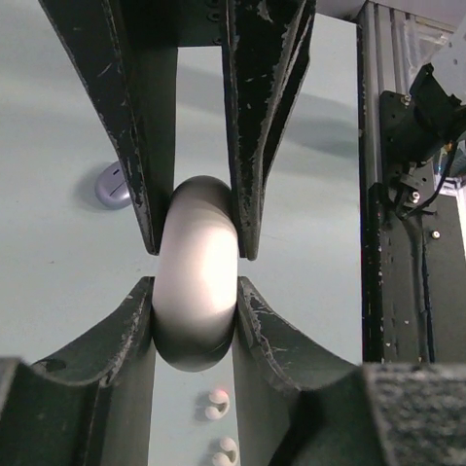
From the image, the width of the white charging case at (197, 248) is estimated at 2.3 centimetres.
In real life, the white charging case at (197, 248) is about 6.2 centimetres long.
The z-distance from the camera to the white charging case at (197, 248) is 12.0 centimetres.
